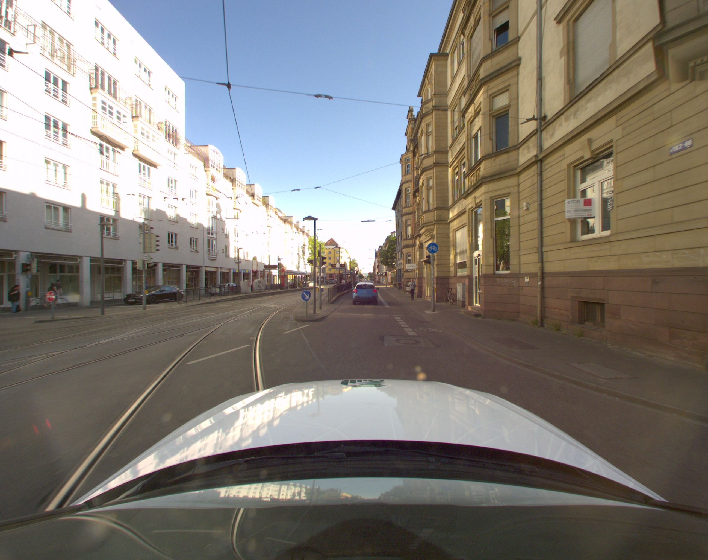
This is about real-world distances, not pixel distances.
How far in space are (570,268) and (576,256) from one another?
35cm

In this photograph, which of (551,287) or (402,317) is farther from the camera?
(402,317)

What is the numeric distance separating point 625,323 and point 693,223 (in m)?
2.27

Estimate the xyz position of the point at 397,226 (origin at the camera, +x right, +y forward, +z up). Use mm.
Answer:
(7000, 47590, 9195)

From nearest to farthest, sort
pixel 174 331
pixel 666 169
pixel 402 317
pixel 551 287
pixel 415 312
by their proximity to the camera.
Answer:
pixel 666 169, pixel 174 331, pixel 551 287, pixel 402 317, pixel 415 312

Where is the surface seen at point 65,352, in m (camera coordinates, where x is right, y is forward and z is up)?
(-5.63, 5.09, -1.39)

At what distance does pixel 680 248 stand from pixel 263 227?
52834mm

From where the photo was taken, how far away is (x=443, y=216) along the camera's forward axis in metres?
18.2

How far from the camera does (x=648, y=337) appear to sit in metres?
5.35

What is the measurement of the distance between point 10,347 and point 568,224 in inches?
543

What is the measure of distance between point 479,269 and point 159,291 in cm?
2436

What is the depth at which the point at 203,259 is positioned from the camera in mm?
31931

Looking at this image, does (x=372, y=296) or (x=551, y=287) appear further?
(x=372, y=296)

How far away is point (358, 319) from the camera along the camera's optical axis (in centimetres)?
963

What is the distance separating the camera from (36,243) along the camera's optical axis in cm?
1592

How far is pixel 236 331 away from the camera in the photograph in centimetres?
706

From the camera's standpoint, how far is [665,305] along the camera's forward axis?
5074 mm

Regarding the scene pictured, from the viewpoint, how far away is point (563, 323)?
7667 millimetres

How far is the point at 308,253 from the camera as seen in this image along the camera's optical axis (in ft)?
246

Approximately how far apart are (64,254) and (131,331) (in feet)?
54.8

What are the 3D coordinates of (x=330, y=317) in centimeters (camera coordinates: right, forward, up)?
(-107, 1004, -146)

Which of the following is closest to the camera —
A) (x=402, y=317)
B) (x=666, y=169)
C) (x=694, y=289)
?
(x=694, y=289)

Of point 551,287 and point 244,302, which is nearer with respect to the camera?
point 551,287
